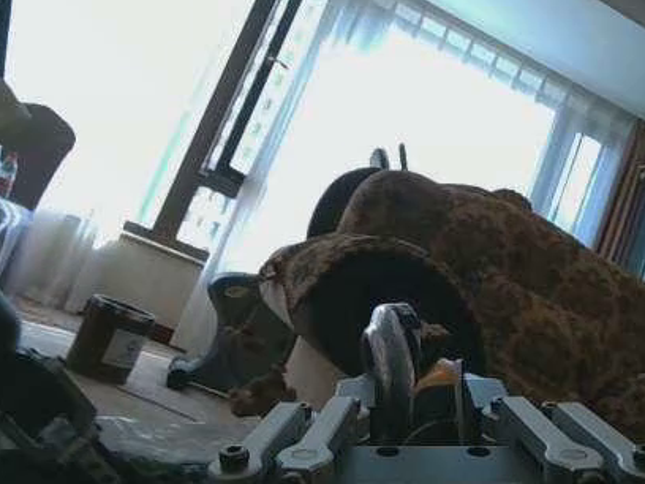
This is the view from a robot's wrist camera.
Estimate the camera's range to the spot at pixel 328,151. Roughly is fine.
Answer: 3.5 meters.
distance camera the spot at pixel 315,116
Roughly is fine.
Answer: 3.5 meters.
For this image, is the spot at pixel 595,399 less than 1 meter away from the camera?
Answer: No.
